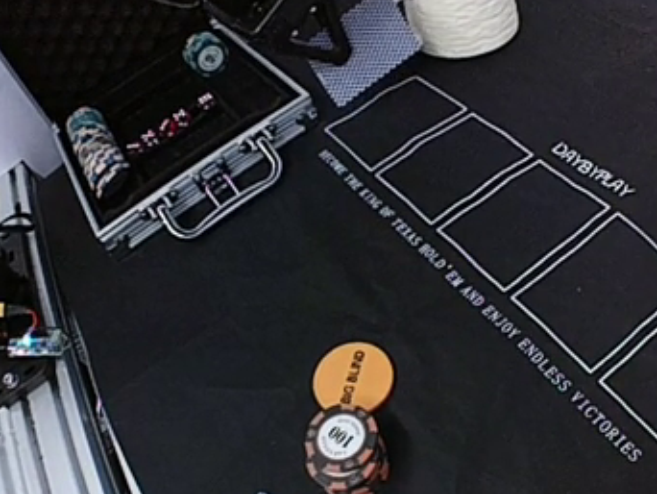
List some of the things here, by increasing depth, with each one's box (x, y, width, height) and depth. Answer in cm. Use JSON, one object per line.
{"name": "orange big blind button", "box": [313, 342, 81, 69], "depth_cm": 38.8}
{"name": "stack of poker chips", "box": [65, 108, 66, 94], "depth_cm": 51.3}
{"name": "stack of poker chips", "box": [125, 92, 92, 66], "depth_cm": 55.6}

